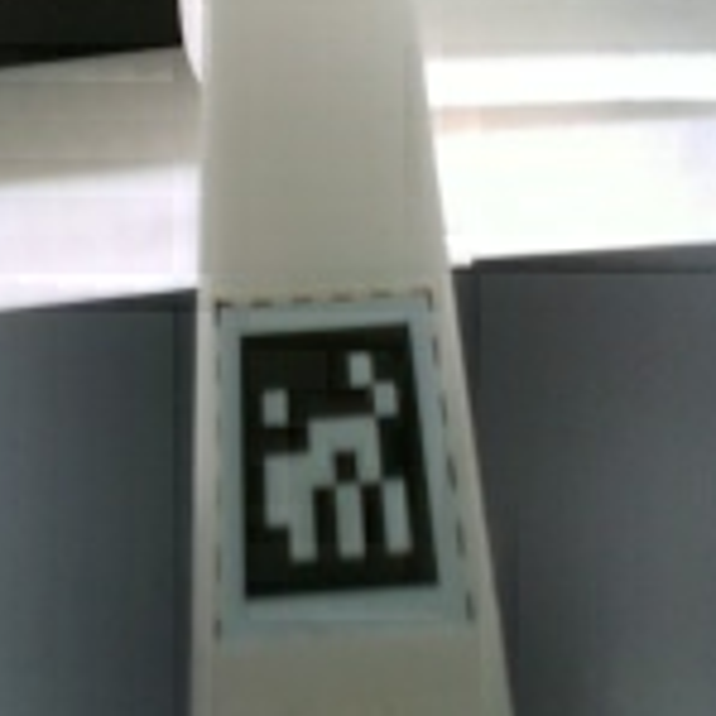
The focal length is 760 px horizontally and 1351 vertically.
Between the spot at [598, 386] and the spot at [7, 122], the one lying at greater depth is the spot at [598, 386].
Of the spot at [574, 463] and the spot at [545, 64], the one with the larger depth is the spot at [574, 463].
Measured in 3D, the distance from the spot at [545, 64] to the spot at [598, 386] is 9.0 cm.
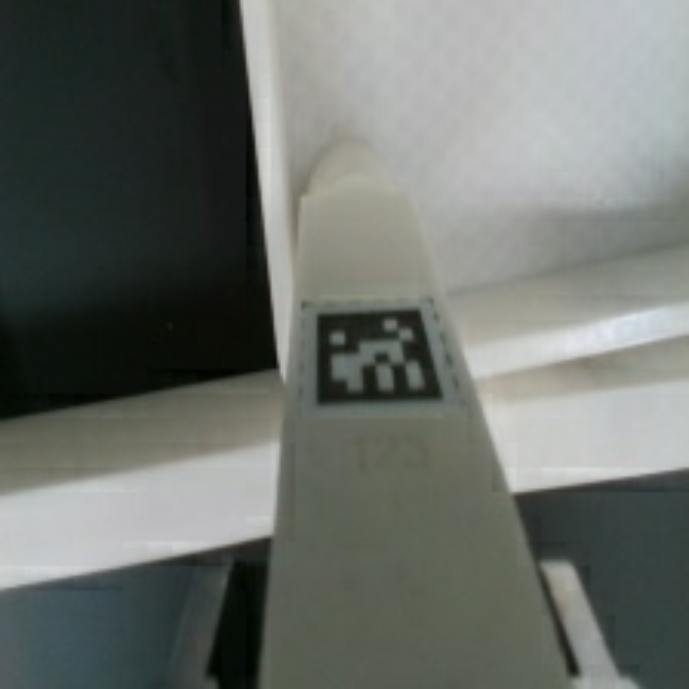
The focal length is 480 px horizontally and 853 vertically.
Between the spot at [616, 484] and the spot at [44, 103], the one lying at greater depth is the spot at [616, 484].
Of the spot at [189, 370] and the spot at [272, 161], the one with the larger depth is the spot at [189, 370].
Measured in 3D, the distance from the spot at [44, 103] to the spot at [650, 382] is 20.3 cm.
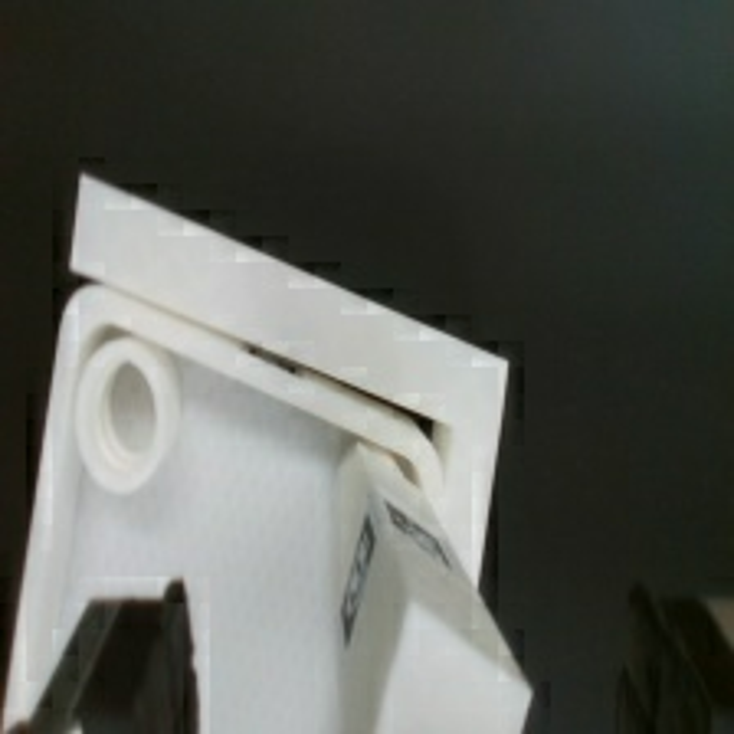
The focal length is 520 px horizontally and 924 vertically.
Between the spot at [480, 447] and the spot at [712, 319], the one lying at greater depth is the spot at [712, 319].
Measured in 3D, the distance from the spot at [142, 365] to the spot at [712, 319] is 26.6 cm.
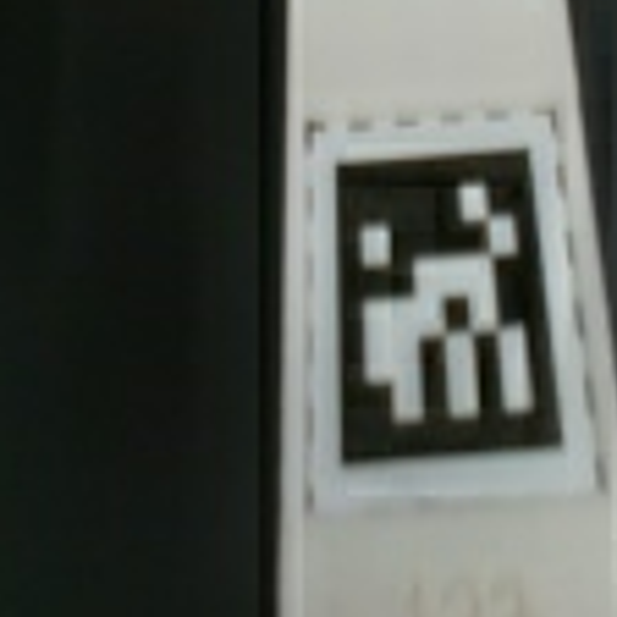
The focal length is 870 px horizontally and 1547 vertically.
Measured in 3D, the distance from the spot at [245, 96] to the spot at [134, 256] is 3.3 cm.
